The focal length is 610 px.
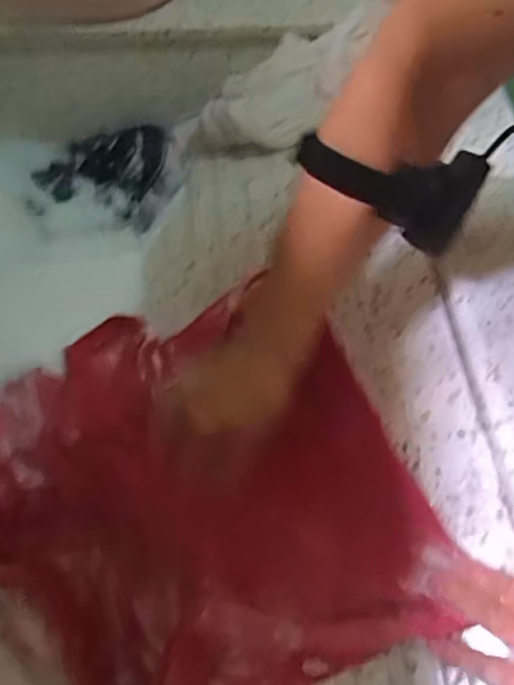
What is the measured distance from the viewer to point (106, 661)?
0.47m

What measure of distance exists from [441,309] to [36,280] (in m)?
0.42

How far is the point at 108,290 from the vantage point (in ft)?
2.11

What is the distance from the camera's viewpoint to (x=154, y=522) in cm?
49.5

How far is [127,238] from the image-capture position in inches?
26.15

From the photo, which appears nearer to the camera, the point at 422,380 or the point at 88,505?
the point at 422,380

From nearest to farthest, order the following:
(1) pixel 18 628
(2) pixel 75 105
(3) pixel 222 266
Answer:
1. (1) pixel 18 628
2. (3) pixel 222 266
3. (2) pixel 75 105

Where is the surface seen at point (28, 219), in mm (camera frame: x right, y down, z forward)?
(-259, -140, 676)

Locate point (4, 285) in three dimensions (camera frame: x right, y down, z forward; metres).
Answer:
(-0.269, -0.061, 0.638)

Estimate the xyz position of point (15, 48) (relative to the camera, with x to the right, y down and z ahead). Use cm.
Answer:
(-25.5, -31.1, 61.9)

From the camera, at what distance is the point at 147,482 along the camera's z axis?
511 millimetres

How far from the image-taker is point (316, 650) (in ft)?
1.34

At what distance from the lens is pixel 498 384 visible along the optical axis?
0.41 metres

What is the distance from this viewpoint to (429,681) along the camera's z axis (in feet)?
1.25

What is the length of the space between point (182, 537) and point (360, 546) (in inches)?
5.56

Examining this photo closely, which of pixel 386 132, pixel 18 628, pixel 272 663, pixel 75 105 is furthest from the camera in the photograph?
pixel 75 105

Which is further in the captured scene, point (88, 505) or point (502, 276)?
point (88, 505)

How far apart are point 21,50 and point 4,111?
7.9 cm

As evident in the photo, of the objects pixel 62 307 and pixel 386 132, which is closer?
pixel 386 132

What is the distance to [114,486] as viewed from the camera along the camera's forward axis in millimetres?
517

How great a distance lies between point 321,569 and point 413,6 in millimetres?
350

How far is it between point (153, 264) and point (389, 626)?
414 millimetres

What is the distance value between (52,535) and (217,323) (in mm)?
226
